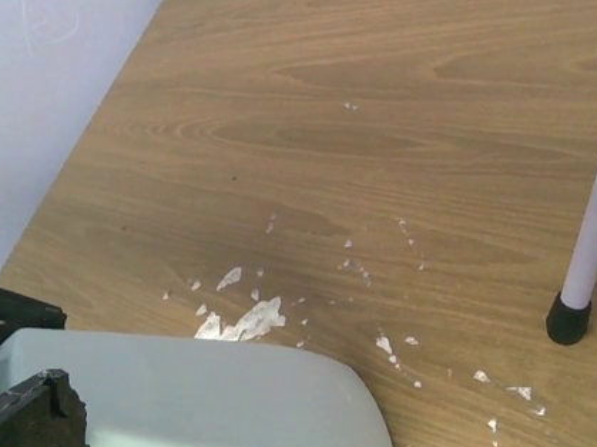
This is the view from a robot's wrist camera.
**Question:** what depth is pixel (411, 185) at
**Answer:** approximately 0.391 metres

**Question:** I need to know which of pixel (309, 182) and pixel (3, 161) is farther from the camera.
**Answer:** pixel (3, 161)

**Question:** Say the depth of pixel (312, 332).
**Answer:** approximately 0.386 metres

**Question:** If you stretched a string from pixel (411, 185) straight to pixel (194, 162), how long would it be?
**Answer:** approximately 0.264 metres

